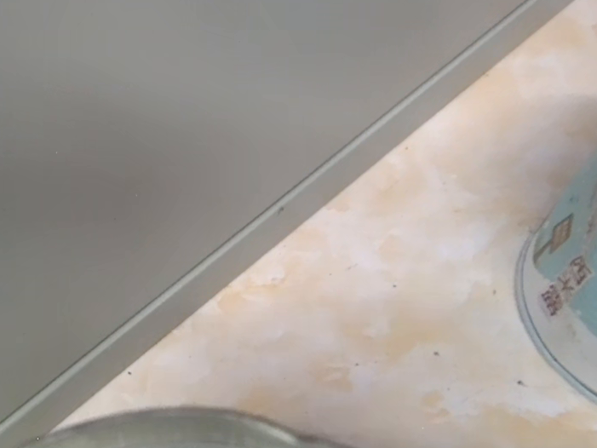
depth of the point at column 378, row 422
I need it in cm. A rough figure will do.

Approximately 18 centimeters

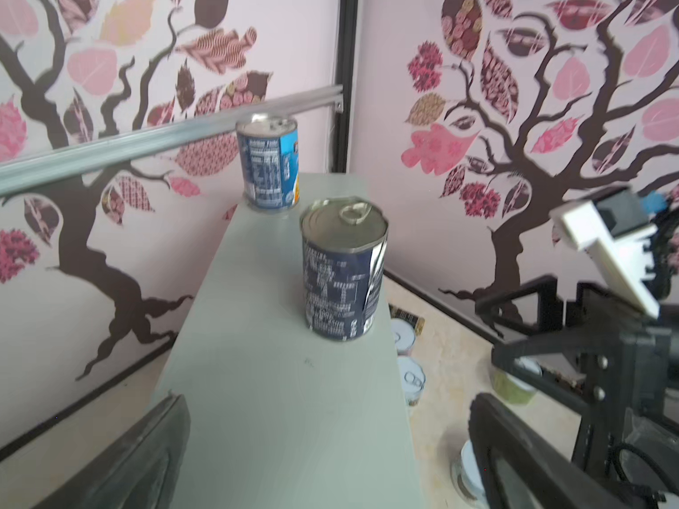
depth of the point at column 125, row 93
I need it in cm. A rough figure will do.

Approximately 44 centimeters

